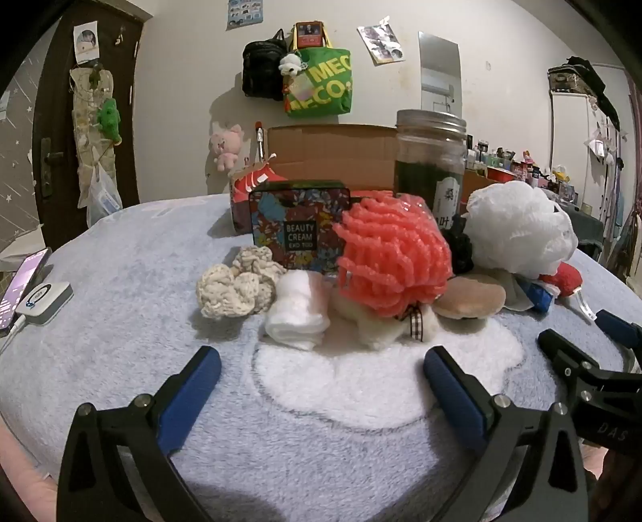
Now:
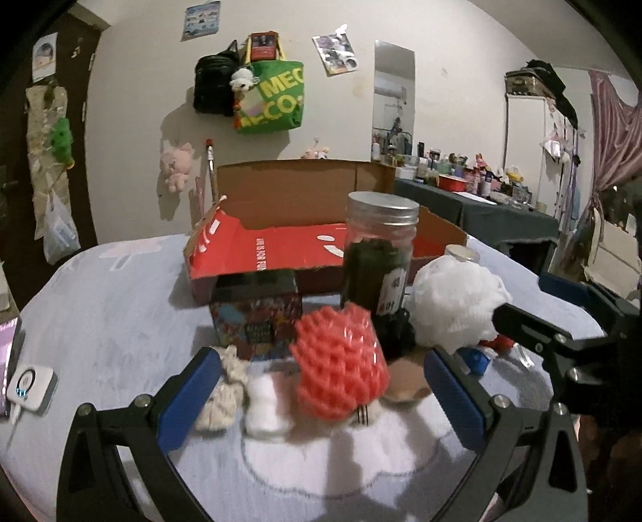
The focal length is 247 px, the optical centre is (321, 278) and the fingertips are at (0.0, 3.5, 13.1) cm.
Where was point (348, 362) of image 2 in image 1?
[404, 226]
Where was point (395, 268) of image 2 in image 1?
[447, 176]
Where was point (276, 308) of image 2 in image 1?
[321, 204]
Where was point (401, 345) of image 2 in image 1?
[457, 261]
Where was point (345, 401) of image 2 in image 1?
[400, 262]
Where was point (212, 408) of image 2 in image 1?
[226, 293]
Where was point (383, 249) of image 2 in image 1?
[434, 153]
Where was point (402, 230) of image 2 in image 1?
[452, 137]
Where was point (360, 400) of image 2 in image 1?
[418, 271]
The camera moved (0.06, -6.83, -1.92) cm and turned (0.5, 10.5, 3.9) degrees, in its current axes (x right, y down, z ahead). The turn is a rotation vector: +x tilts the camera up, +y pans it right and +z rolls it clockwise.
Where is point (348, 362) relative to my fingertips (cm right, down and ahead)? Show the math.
In image 1: (404, 226)
Lens distortion: small
Corrected for the turn = (404, 226) rotated by (-0.5, -10.5, -3.9) degrees = (353, 227)
Parallax in y = 227 - 362 = -135 px
Pixels from centre = 227 - 278 = -51 px
Depth = (focal length · move down - pixels from centre · move ahead) / parallax = (247 · (-6.83) - (-51) · (-1.92)) / (-135) = (-1687.01 - 97.92) / (-135) = -1784.93 / (-135) = 13.2 cm
Right of the camera ≈ 1.5 cm
Down from the camera ≈ 4.7 cm
Offset = (right, down, depth) - fingertips = (1.5, 4.7, 13.2) - (0.0, 3.5, 13.1) = (1.5, 1.2, 0.1) cm
Between the fingers? maybe
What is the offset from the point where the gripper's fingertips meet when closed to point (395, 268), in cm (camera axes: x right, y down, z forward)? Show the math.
In image 1: (447, 176)
Lens distortion: too large to triangulate
Depth ≈ 18.0 cm
Right of the camera = (x - centre x) · depth / focal length = (395 - 321) · 18.0 / 247 = 5.4 cm
Down from the camera = (y - centre y) · depth / focal length = (268 - 278) · 18.0 / 247 = -0.7 cm
Offset = (right, down, depth) - fingertips = (5.4, -0.7, 18.0) - (0.0, 3.5, 13.1) = (5.4, -4.2, 4.9) cm
Between the fingers? no
